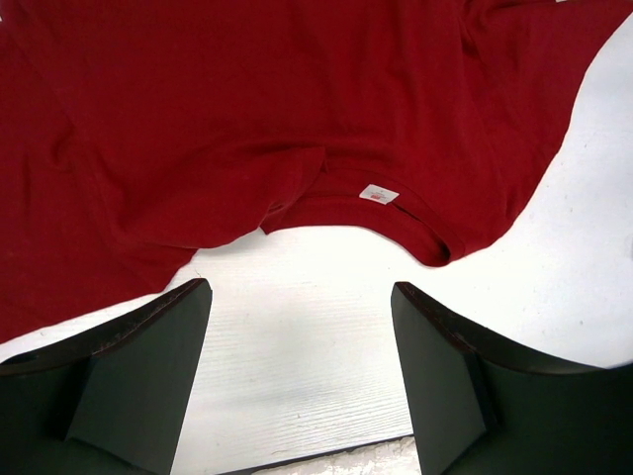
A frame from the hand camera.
Q1. How far away from the viewer does the small white neck label at (378, 194) sit, in inches? No need to be exact. Reply in plain English.
A1. The distance from the camera to the small white neck label at (378, 194) is 13 inches.

Q2. Is pixel (91, 378) less than 2 inches from the camera? (yes/no)
A2. No

Q3. For the log: distance between the small white neck label at (378, 194) and pixel (563, 202), in inches? No need to be exact. Reply in plain English.
A3. The vector from the small white neck label at (378, 194) to pixel (563, 202) has a length of 9 inches.

Q4. I'm trying to tell which is farther from the camera, pixel (563, 202) or pixel (103, 141). Reply in plain English.
A4. Comparing pixel (563, 202) with pixel (103, 141), the object at greater depth is pixel (563, 202).

Q5. Which of the two, pixel (566, 217) or pixel (493, 46), is further from the camera? Reply in plain English.
A5. For pixel (566, 217) versus pixel (493, 46), the deeper object is pixel (566, 217).

Q6. Pixel (58, 369) closer than 6.1 inches to the lens? (yes/no)
A6. Yes

Q7. What's the z-distance of pixel (610, 459) from the camera, in inches? No need to be exact. Reply in plain English.
A7. Along the camera's viewing axis, pixel (610, 459) is 2 inches out.

